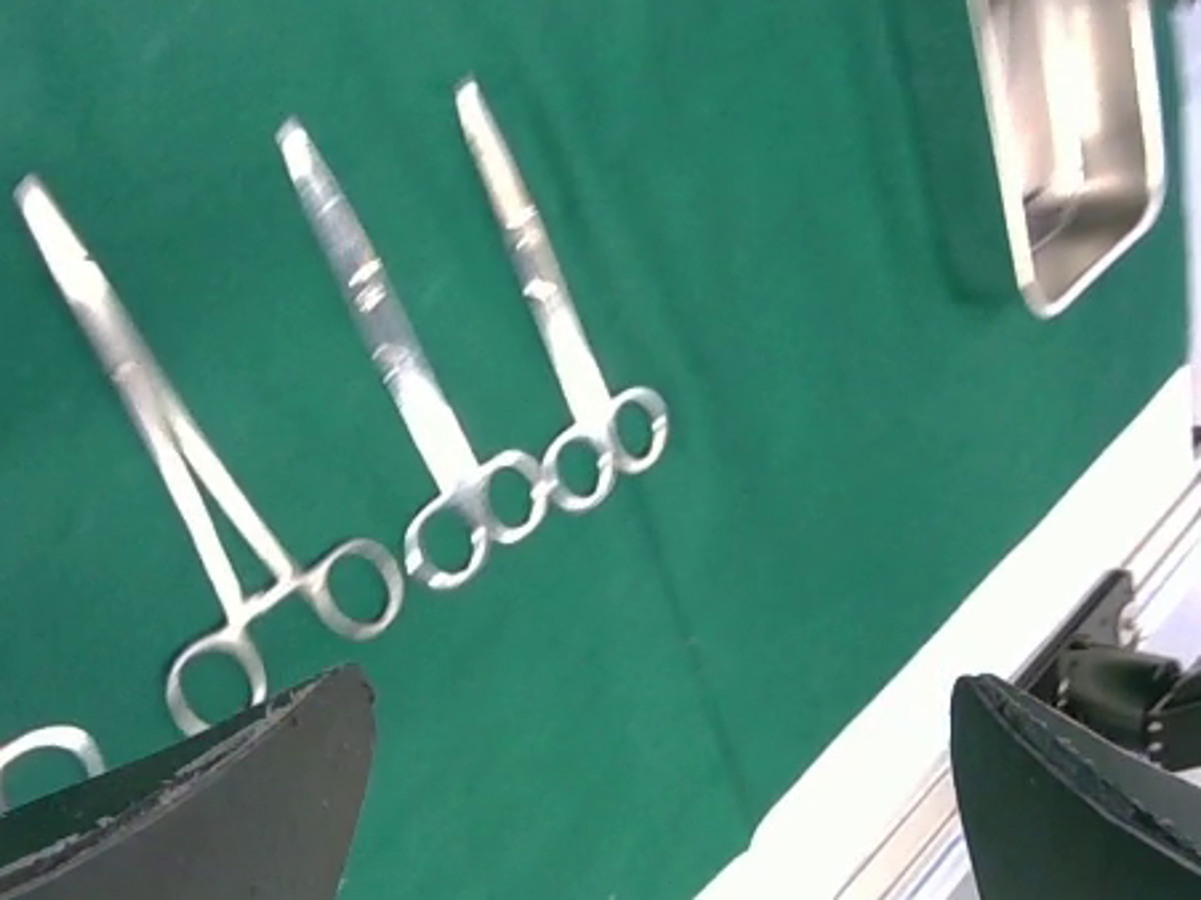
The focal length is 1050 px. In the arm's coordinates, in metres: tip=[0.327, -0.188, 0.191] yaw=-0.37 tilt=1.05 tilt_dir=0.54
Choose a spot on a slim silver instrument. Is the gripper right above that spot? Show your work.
Slim silver instrument: pixel (177, 440)
Spot straight below the gripper: (201, 572)
Error right in the image ≈ -0.006 m
Error up in the image ≈ 0.034 m
Image right, in the arm's axes = (cos(yaw), sin(yaw)) = (cos(-0.37), sin(-0.37)) = (0.932, -0.362)
Image up, in the arm's axes = (-sin(yaw), cos(yaw)) = (0.362, 0.932)
Move = error right × image right + error up × image up = -0.006 × (0.932, -0.362) + 0.034 × (0.362, 0.932) = (0.007, 0.034) m
Target = tip + move = (0.327, -0.188) + (0.007, 0.034) = (0.334, -0.154) m
Distance to move = √(0.007² + 0.034²) = 0.035 m
Lined up (within 0.02 m)? 0.035 ≥ 0.02, so no
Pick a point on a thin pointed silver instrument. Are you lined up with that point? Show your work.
Thin pointed silver instrument: pixel (589, 400)
Spot straight below the gripper: (201, 572)
Error right in the image ≈ 0.128 m
Error up in the image ≈ 0.047 m
Image right, in the arm's axes = (cos(yaw), sin(yaw)) = (cos(-0.37), sin(-0.37)) = (0.932, -0.362)
Image up, in the arm's axes = (-sin(yaw), cos(yaw)) = (0.362, 0.932)
Move = error right × image right + error up × image up = 0.128 × (0.932, -0.362) + 0.047 × (0.362, 0.932) = (0.136, -0.003) m
Target = tip + move = (0.327, -0.188) + (0.136, -0.003) = (0.463, -0.191) m
Distance to move = √(0.136² + (-0.003)²) = 0.136 m
Lined up (within 0.02 m)? 0.136 ≥ 0.02, so no
